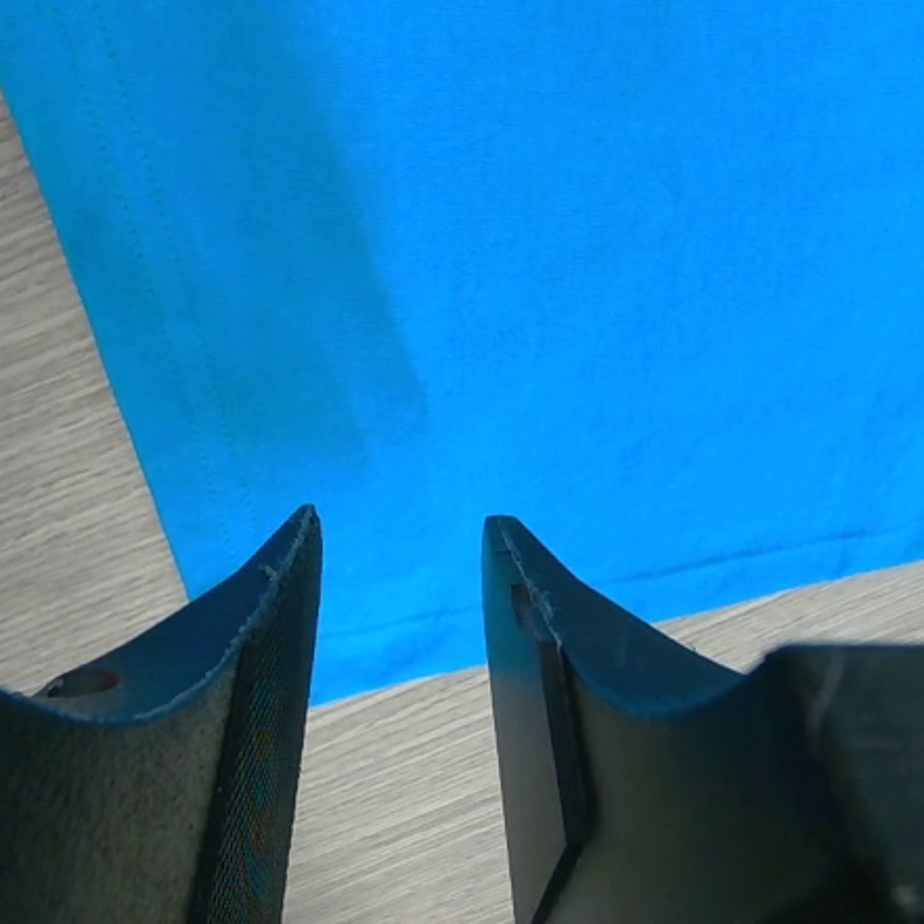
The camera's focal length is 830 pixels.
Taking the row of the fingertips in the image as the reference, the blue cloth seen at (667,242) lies above it.
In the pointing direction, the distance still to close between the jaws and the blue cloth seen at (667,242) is 64 millimeters.
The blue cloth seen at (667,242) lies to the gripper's right.
